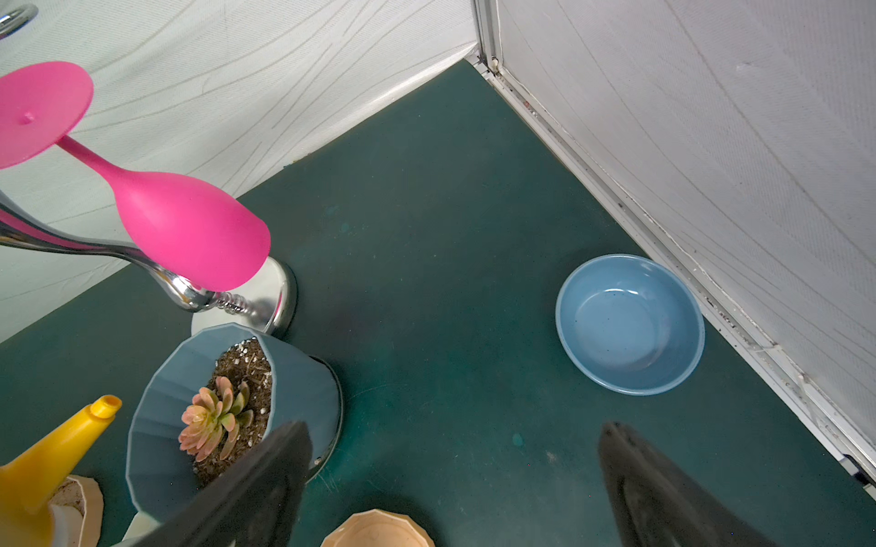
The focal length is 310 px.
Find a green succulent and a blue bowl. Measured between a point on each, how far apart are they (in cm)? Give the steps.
Green succulent: at (214, 415), depth ≈ 26.4 cm
Blue bowl: at (631, 329), depth ≈ 30.6 cm
Offset in the image plane ≈ 39.0 cm
Depth offset = 30.6 - 26.4 = 4.2 cm
Total distance = √(offset in the image plane² + depth offset²) = √(39.0² + 4.2²) = 39.2 cm
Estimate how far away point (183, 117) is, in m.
0.439
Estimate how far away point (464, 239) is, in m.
0.399
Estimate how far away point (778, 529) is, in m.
0.238
